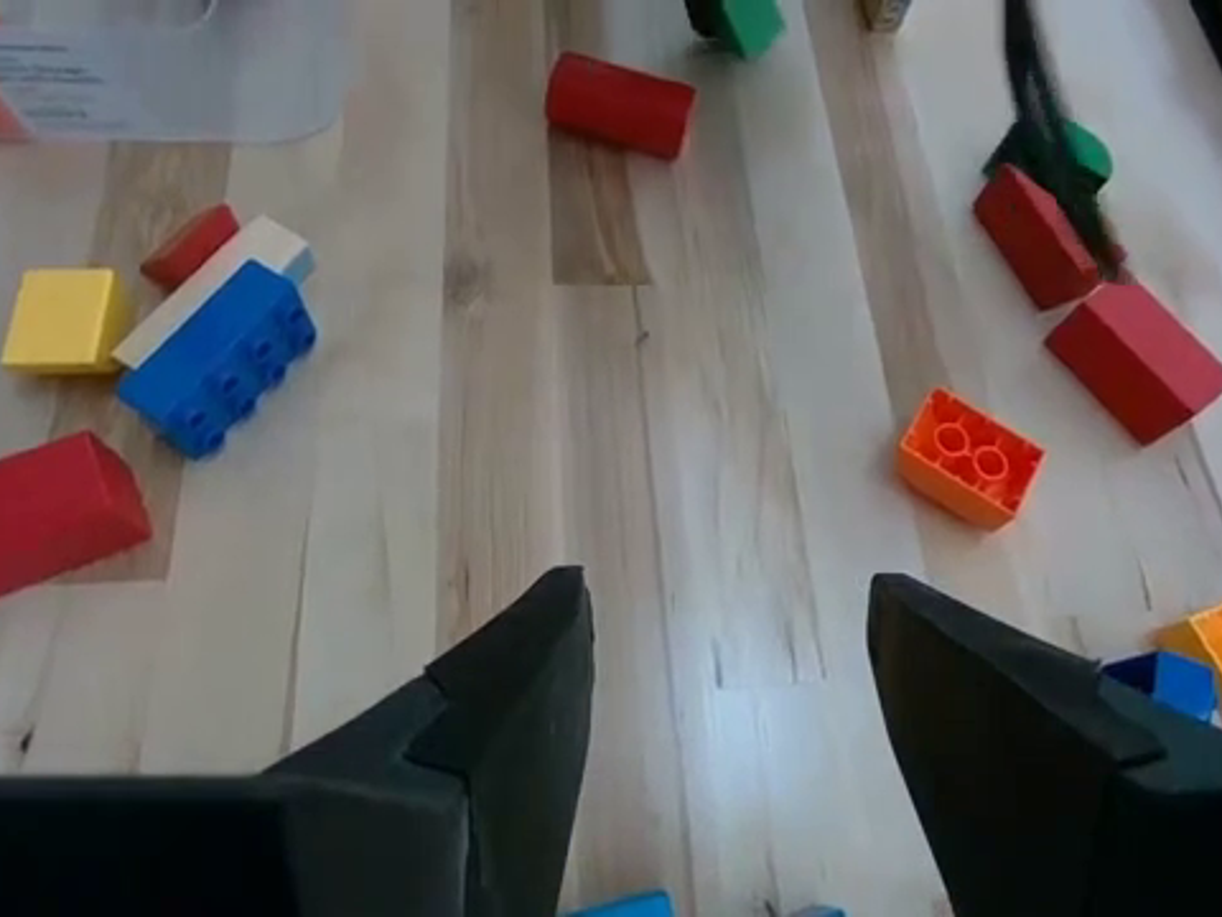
[request] What's the end-to-end length of the small red block at (617, 105)? [centimeters]
[reply] The true length of the small red block at (617, 105), not its pixel size, is 6.2 centimetres.
[request] closer one? the blue block at (194, 390) / the small red block at (617, 105)
[reply] From the camera's viewpoint, the closer of the blue block at (194, 390) and the small red block at (617, 105) is the blue block.
[request] Can you estimate how long the blue block at (194, 390) is? [centimeters]
[reply] The longest measurement of the blue block at (194, 390) is around 6.4 centimetres.
